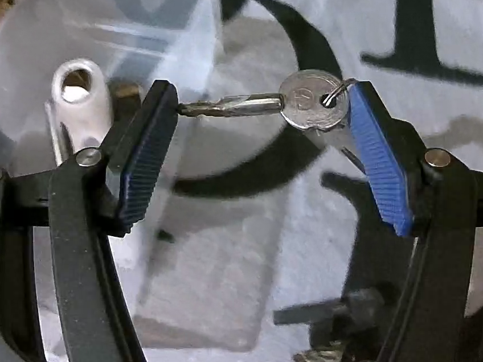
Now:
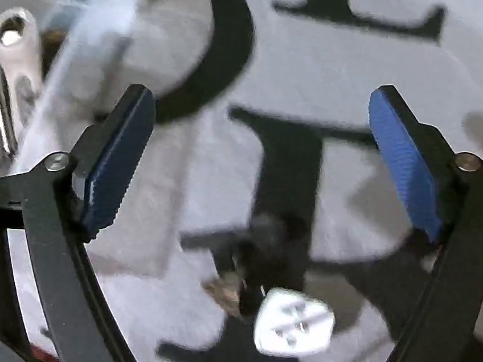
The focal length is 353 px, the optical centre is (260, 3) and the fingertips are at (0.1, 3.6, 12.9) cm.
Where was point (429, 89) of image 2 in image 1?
out of view
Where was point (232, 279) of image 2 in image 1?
[326, 352]
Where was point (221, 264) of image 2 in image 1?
[316, 339]
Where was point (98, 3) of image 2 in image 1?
[170, 52]
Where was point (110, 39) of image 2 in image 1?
[186, 94]
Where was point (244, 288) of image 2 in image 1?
[342, 361]
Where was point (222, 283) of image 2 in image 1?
[315, 356]
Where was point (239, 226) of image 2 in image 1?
[335, 300]
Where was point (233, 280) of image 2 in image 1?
[328, 353]
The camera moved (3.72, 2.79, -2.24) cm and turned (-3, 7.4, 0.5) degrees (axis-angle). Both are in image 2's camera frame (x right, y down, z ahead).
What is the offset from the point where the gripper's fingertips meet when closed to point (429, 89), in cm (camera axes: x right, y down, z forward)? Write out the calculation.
Match in image 1: out of view, so can't triangulate
Depth ≈ 26.4 cm
Right of the camera ≈ 14.1 cm
Down from the camera ≈ 7.2 cm
From the fingertips = (right, down, depth) - fingertips = (14.1, 7.2, 26.4) - (0.1, 3.6, 12.9) = (14.0, 3.6, 13.5) cm
Between the fingers? no
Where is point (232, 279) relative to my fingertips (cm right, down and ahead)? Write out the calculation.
Match in image 1: (326, 352)
Lens distortion: too large to triangulate
Depth ≈ 14.6 cm
Right of the camera ≈ -1.5 cm
Down from the camera ≈ 14.8 cm
From the fingertips = (right, down, depth) - fingertips = (-1.5, 14.8, 14.6) - (0.1, 3.6, 12.9) = (-1.6, 11.2, 1.7) cm
Between the fingers? no
